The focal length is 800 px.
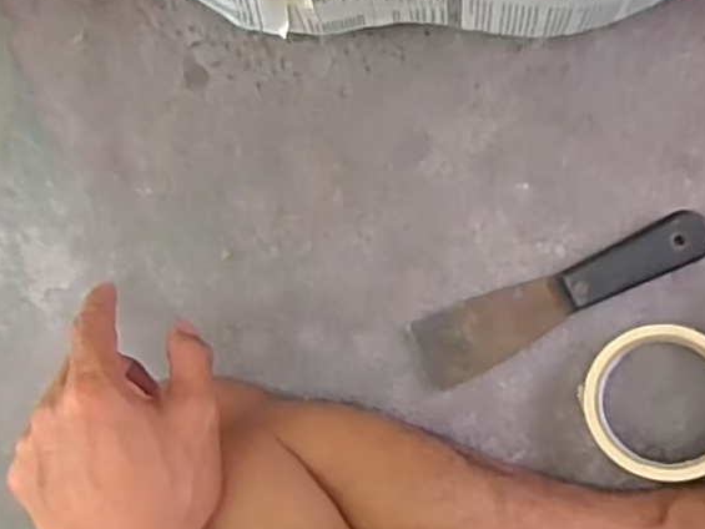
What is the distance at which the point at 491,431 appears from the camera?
1.734 ft

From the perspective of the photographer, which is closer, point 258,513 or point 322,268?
point 258,513

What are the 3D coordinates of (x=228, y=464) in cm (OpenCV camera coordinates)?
(-6.3, 10.2, 40.6)

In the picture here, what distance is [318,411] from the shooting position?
0.461 meters

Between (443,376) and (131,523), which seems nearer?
(131,523)

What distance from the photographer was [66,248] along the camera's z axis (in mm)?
551

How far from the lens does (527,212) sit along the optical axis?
51.8 cm

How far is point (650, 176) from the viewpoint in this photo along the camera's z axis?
1.660ft

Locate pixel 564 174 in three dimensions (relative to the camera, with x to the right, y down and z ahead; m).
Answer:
(0.138, -0.059, 0.515)

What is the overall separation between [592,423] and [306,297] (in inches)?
7.95

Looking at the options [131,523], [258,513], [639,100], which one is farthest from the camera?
[639,100]

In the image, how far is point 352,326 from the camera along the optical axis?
532mm

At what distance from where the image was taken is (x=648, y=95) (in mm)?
504

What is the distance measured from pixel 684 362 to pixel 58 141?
1.444 feet

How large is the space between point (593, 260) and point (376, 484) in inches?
8.03

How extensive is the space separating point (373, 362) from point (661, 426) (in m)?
0.194

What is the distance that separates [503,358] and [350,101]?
0.646 ft

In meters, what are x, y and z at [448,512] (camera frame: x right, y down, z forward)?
(0.052, 0.133, 0.424)

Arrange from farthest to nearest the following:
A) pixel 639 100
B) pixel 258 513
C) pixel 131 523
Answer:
pixel 639 100 > pixel 258 513 > pixel 131 523

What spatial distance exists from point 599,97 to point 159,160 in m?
0.293

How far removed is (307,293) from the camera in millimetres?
535

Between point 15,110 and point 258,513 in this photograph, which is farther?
point 15,110

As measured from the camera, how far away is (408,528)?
42.0 cm
